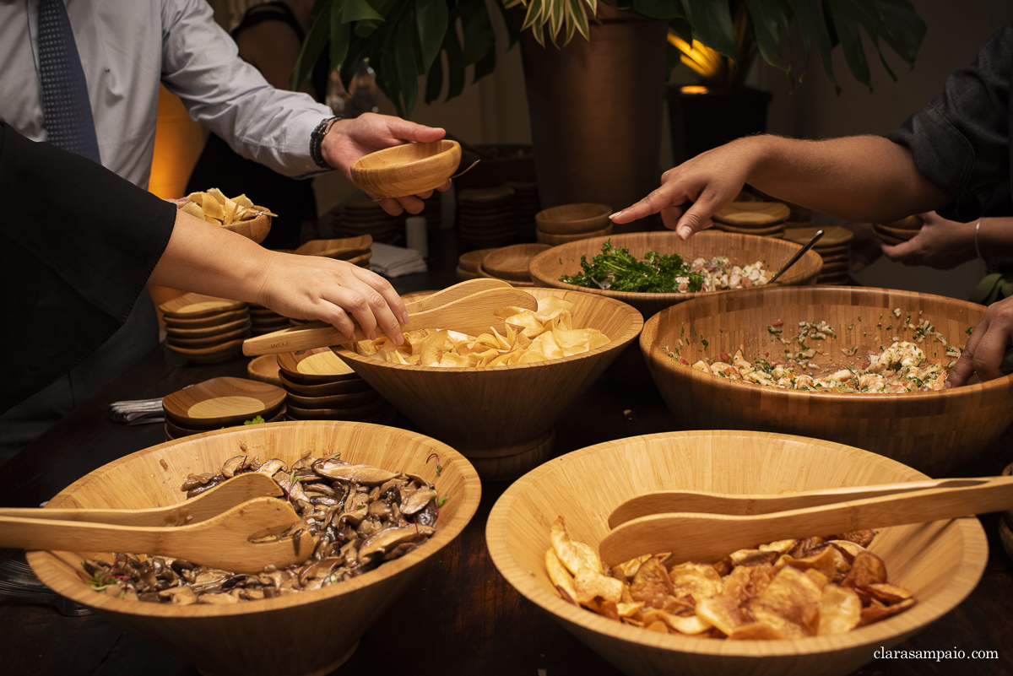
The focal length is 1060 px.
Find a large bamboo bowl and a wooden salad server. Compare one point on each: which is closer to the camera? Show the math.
Large bamboo bowl: pixel (501, 395), depth ≈ 87.2 cm
Wooden salad server: pixel (764, 499), depth ≈ 73.1 cm
Comparison: 73.1 < 87.2
Answer: wooden salad server
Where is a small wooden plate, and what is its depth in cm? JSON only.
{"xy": [222, 401], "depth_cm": 103.7}
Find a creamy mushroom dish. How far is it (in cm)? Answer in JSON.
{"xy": [328, 514], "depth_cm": 79.4}
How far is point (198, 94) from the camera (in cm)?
150.3
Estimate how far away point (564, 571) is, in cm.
70.7
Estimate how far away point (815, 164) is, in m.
1.136
